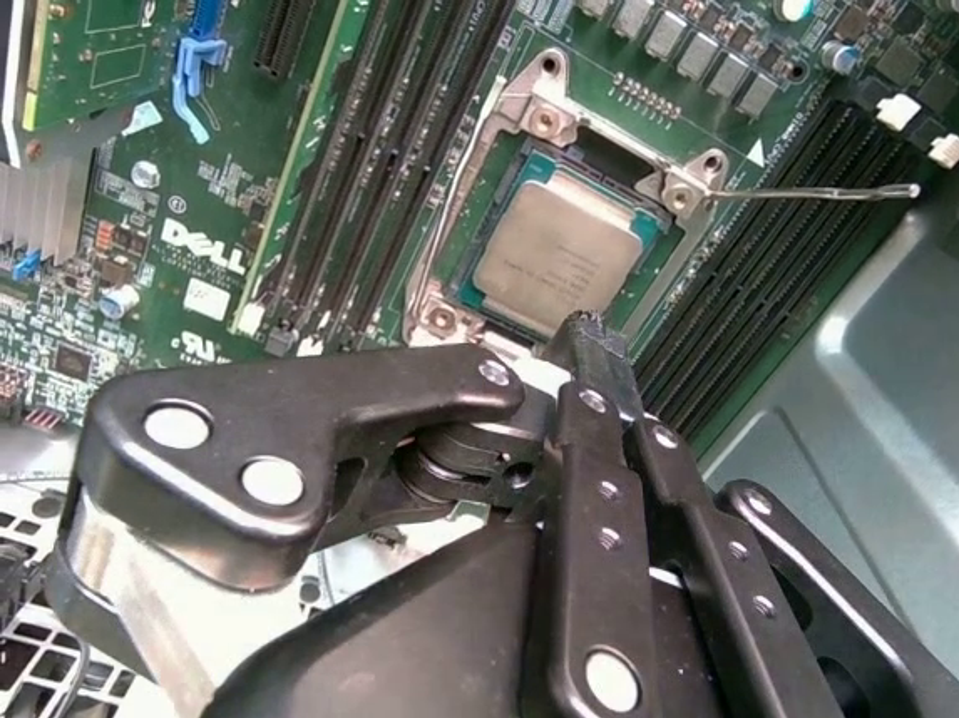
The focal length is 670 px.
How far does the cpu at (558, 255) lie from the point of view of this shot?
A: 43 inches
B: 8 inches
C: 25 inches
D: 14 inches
B
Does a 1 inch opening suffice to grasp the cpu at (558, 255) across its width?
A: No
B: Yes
A
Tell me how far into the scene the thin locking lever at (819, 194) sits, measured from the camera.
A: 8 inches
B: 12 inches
A
